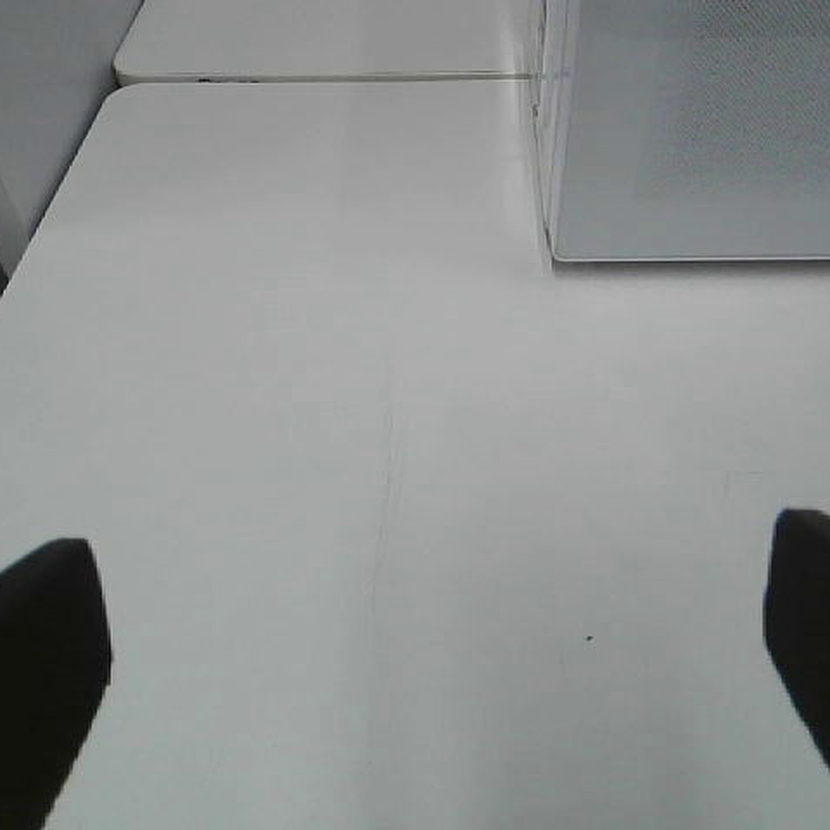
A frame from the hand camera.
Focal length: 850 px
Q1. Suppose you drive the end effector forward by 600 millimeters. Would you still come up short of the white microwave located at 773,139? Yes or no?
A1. No.

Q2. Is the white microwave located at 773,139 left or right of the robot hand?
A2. Right.

